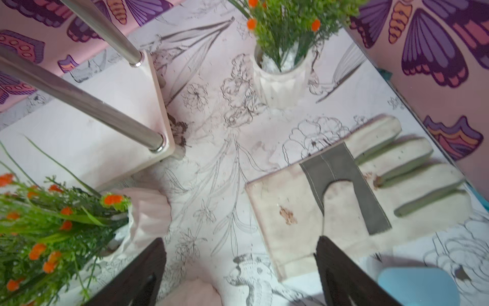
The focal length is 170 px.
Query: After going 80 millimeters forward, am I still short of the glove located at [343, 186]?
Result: yes
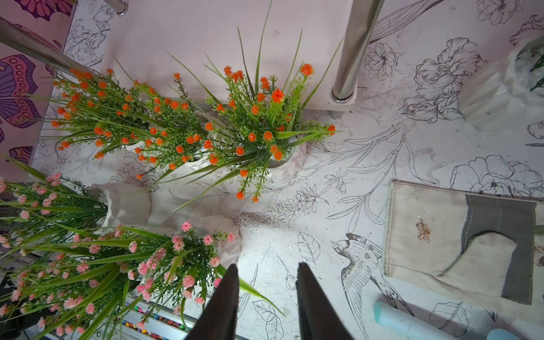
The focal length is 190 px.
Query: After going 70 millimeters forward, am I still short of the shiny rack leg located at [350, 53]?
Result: yes
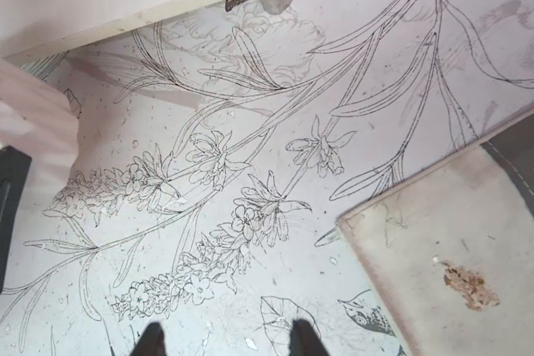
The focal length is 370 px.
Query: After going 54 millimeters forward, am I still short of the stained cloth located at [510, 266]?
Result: yes
